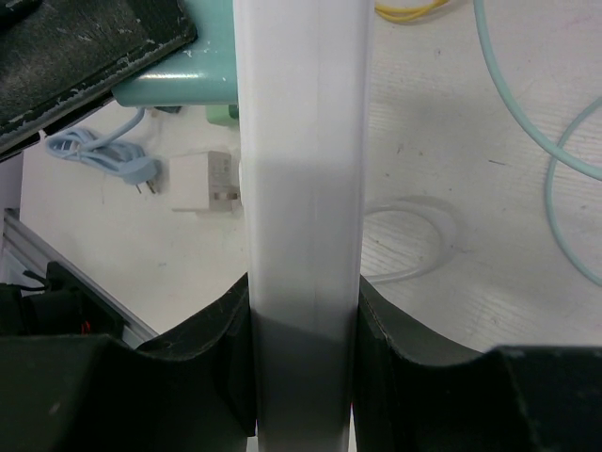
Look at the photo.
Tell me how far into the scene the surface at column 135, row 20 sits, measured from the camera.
0.090 meters
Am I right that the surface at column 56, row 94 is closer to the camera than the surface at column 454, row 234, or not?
Yep
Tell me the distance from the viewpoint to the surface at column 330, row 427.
0.108 meters
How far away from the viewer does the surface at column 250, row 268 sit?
0.093 meters
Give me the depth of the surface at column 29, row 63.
0.091 meters
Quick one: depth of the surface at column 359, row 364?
0.099 meters
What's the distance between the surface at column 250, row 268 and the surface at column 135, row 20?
0.067 meters
